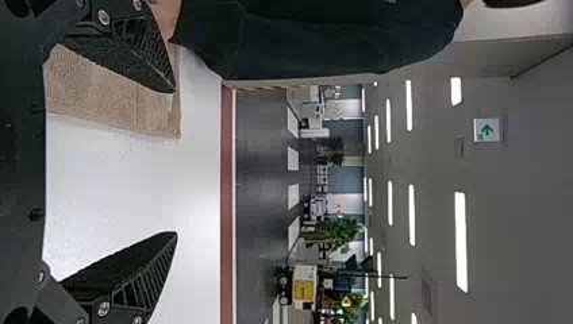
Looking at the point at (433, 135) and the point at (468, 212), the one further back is the point at (433, 135).
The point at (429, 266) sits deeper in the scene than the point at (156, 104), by 479 centimetres.
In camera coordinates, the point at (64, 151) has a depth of 29 centimetres.
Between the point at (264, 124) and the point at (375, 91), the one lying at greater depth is the point at (375, 91).
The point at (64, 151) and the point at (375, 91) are 913 centimetres apart.
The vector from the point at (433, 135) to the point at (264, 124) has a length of 287 centimetres.
